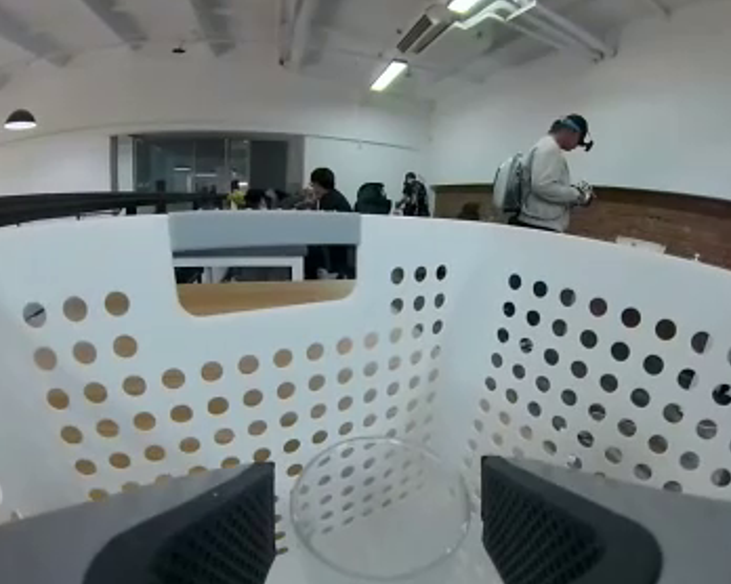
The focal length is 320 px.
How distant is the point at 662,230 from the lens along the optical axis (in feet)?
6.886

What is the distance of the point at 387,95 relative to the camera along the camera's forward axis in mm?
5767

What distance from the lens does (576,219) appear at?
300.9 cm

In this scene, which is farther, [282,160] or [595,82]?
[282,160]

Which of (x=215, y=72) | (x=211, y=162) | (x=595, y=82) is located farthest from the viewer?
(x=211, y=162)

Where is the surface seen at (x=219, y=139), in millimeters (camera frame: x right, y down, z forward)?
(-2836, -2962, 5597)

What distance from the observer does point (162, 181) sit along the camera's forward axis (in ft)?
18.242

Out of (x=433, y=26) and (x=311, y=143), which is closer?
(x=433, y=26)

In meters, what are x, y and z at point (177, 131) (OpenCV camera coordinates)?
(-3.494, -2.997, 5.133)

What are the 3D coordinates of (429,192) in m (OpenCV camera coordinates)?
(1.329, -2.113, 6.433)

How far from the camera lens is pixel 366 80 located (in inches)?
218.81

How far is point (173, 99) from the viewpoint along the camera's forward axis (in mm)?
4898

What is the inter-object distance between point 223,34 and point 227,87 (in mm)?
1075

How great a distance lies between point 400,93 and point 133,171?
549.7 centimetres

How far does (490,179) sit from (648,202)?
8.126ft

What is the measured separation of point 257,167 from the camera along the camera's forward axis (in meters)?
5.941

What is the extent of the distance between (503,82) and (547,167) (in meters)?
3.181

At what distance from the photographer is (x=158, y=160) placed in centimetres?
541.8

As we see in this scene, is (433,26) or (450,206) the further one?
(450,206)

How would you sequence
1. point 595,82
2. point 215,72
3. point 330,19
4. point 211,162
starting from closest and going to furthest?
point 595,82
point 330,19
point 215,72
point 211,162

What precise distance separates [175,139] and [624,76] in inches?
274.70

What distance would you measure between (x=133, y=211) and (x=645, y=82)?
13.666 feet

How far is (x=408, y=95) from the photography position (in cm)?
584.6
